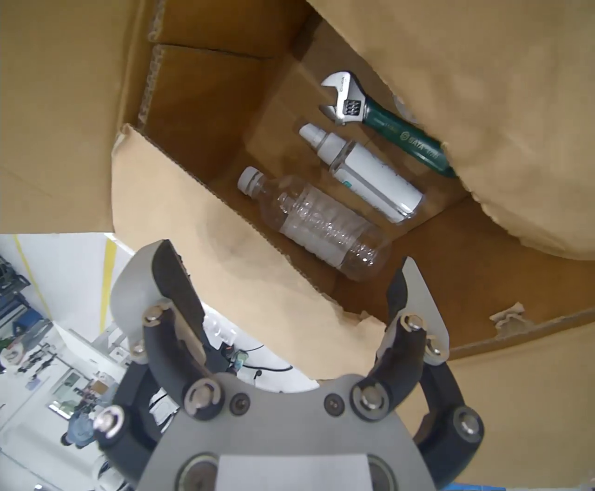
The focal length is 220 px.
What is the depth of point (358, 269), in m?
0.259
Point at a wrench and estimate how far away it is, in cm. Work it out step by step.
Location: (354, 104)
Edge pixels: (322, 81), (439, 173)
Span in pixels = √((439 − 322)² + (173 − 81)²) = 149 px
Physical span ≈ 14.3 cm
Depth = focal length × physical span / span in pixels = 220 × 14.3 / 149 = 21.1 cm
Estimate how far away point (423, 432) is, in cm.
6.3
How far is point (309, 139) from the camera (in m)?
0.218
